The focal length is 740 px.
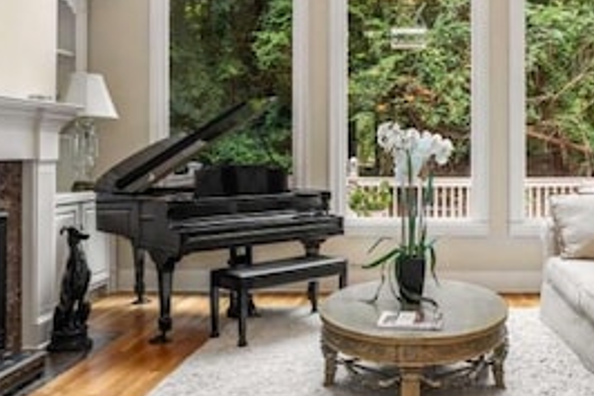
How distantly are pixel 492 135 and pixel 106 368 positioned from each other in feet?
11.1

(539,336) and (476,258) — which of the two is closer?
(539,336)

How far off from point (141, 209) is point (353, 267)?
76.0 inches

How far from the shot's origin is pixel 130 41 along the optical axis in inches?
250

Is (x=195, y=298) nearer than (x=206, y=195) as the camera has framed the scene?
No

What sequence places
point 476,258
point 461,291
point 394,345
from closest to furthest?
point 394,345, point 461,291, point 476,258

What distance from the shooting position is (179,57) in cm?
634

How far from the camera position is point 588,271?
4090mm

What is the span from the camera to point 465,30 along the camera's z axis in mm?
5954

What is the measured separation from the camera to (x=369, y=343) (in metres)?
3.09

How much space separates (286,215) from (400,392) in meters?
2.08

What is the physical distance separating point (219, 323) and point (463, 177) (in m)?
2.32

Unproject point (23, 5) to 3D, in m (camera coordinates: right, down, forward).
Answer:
(-1.55, -1.12, 4.57)

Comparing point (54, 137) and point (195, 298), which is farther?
point (195, 298)

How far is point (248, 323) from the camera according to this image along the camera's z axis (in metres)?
5.15

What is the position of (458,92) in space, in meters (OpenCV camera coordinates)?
(1.34, -0.87, 5.99)

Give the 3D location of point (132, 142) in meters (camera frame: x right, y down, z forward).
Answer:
(-1.30, -0.47, 6.38)

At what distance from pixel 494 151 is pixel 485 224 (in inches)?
24.0

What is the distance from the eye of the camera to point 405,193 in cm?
360

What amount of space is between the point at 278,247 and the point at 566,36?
9.67 feet

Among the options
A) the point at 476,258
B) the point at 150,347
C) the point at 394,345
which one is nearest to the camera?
the point at 394,345

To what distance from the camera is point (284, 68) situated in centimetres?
617

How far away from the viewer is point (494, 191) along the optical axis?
595 cm
